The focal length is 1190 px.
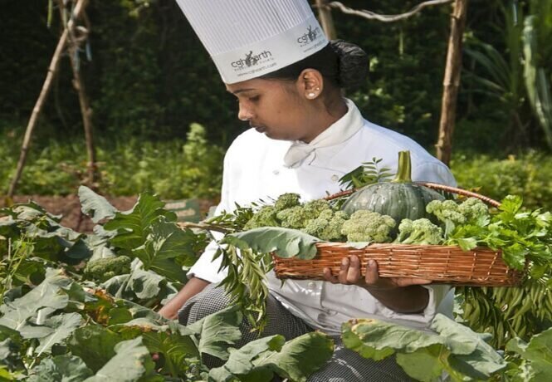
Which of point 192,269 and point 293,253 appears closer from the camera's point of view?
point 293,253

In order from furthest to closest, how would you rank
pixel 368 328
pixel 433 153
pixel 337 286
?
pixel 433 153 → pixel 337 286 → pixel 368 328

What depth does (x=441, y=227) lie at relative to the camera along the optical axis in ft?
9.55

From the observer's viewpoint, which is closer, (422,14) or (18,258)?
(18,258)

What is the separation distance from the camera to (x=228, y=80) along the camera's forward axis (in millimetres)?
3506

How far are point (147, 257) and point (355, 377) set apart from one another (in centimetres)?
93

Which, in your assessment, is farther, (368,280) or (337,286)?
(337,286)

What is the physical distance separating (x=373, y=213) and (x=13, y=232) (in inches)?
65.4

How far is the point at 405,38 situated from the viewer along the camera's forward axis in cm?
1154

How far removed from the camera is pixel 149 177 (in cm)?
998

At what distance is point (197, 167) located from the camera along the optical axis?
32.5ft

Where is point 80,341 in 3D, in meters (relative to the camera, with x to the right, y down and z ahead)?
(-0.47, 0.36, 2.85)

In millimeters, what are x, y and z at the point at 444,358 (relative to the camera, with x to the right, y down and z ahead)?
(401, 398, 2822)

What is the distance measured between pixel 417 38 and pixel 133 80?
2825 millimetres

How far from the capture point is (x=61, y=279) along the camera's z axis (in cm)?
329

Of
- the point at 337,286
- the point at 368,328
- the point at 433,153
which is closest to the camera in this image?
the point at 368,328

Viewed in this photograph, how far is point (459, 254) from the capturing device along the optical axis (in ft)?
8.93

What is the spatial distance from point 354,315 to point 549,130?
24.6ft

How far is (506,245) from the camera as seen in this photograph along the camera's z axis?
2.76 metres

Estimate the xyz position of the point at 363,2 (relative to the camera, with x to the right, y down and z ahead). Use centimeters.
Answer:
(86, -185, 1164)

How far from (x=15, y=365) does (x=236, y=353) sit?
0.55 metres

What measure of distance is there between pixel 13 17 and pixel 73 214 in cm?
399

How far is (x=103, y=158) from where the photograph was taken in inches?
415
